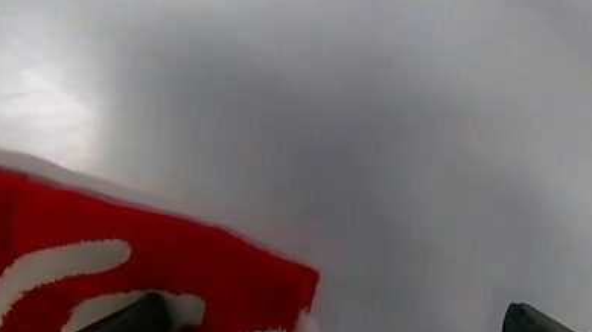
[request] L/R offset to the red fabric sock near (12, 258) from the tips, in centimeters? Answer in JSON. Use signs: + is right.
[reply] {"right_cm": -7.2}
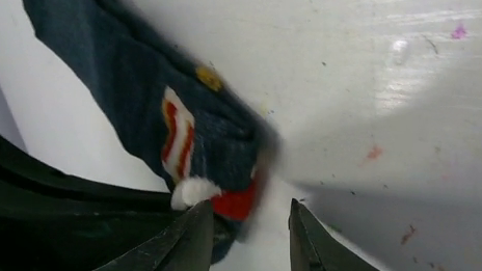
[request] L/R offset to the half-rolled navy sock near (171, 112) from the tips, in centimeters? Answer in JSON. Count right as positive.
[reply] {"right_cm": -3.5}
